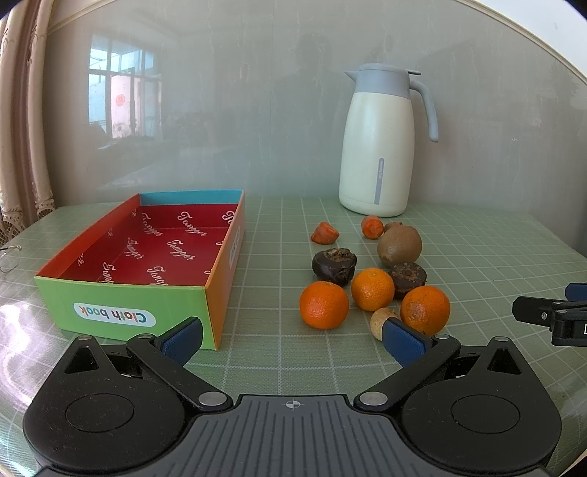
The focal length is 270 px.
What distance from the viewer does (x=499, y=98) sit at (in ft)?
1.43

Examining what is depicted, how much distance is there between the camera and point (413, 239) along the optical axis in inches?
11.29

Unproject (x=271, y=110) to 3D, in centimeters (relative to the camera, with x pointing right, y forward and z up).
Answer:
(-4.3, 47.9, 27.6)

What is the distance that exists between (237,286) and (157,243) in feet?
0.49

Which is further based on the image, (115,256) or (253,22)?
(253,22)

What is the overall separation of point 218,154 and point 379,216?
335 millimetres

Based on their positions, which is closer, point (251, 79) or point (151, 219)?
point (151, 219)

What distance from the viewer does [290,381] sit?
0.17m

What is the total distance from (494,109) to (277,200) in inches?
22.21

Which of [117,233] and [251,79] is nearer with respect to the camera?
[117,233]

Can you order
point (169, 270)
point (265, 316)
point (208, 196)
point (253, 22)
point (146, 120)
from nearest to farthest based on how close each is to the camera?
point (265, 316)
point (169, 270)
point (208, 196)
point (253, 22)
point (146, 120)

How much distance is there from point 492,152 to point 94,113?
3.109ft

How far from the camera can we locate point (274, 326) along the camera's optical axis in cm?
21.6

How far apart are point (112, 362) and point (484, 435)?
0.374 feet

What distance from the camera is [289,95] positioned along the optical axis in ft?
1.53

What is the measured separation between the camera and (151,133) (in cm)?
48.6

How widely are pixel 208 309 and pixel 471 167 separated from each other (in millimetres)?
634

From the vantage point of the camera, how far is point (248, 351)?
18.9 cm

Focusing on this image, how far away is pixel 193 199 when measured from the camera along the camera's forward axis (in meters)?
0.36

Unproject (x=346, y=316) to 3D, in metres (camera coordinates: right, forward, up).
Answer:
(0.042, 0.211, -0.050)

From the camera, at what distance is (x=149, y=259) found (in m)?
0.30

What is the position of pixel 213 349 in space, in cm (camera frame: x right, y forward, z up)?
(-5.8, 18.5, -6.9)

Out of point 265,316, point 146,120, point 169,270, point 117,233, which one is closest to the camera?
point 265,316
